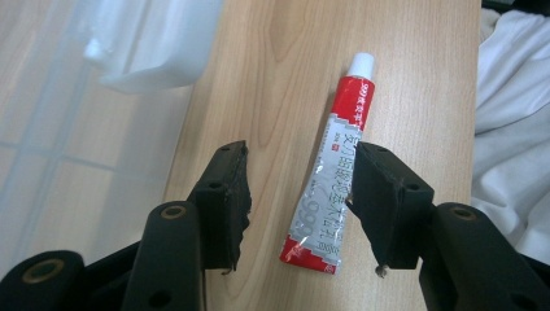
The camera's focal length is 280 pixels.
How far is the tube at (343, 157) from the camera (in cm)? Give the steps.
Real size: about 12.0 cm
Edge pixels: (307, 267), (373, 69)
Apparent size = sqrt((373 - 307)^2 + (267 - 69)^2) = 209 px
Depth = focal length * real size / apparent size = 280 * 12.0 / 209 = 16.1 cm
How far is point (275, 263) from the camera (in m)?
0.163
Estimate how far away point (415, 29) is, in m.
0.186
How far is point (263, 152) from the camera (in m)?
0.175
